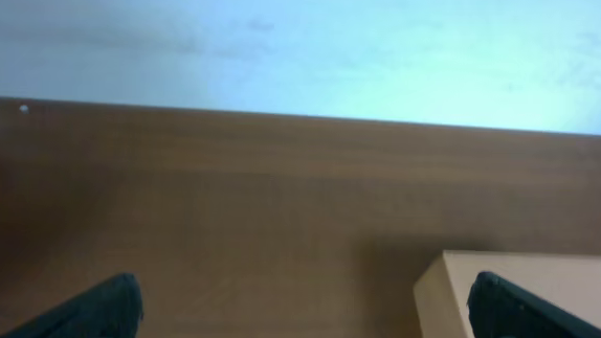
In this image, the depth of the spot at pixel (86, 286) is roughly 40.5 centimetres.
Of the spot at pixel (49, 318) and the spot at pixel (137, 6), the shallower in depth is the spot at pixel (49, 318).
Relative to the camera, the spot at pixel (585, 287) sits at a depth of 34.4 centimetres.
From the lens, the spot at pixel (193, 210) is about 48.5 centimetres away.
